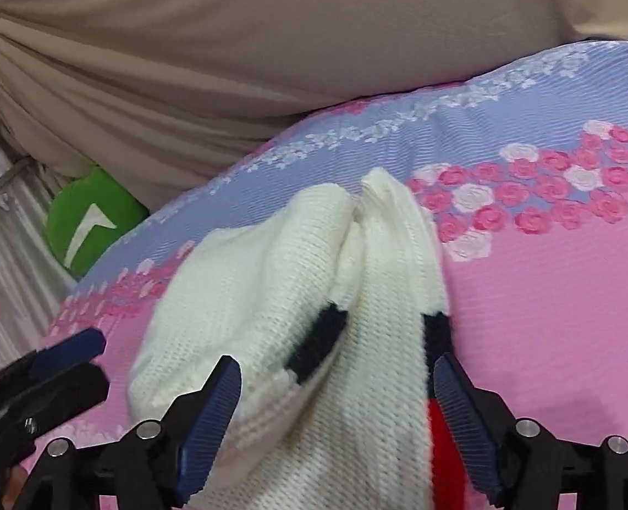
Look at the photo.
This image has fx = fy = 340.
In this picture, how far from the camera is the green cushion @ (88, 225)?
~76.7 centimetres.
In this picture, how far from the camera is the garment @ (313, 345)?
~15.9 centimetres.
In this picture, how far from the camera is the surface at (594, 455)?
~5.4 centimetres.
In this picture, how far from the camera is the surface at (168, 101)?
~55.8 centimetres.
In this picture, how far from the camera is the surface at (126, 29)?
~41.4 centimetres.
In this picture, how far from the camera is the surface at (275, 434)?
~14.5 centimetres.
